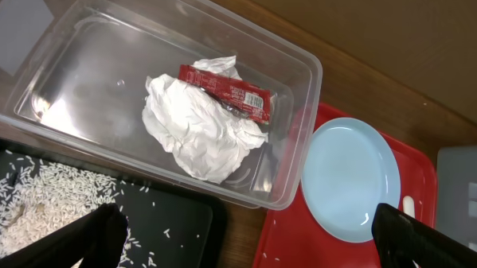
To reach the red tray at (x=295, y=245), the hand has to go right.
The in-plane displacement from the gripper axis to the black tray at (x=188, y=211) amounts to 7 centimeters to the left and 16 centimeters down.
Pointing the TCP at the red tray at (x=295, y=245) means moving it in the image down.
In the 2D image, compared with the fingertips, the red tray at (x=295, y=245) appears lower.
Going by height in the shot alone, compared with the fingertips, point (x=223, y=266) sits lower.
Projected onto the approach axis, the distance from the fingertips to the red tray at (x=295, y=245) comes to 17 centimeters.
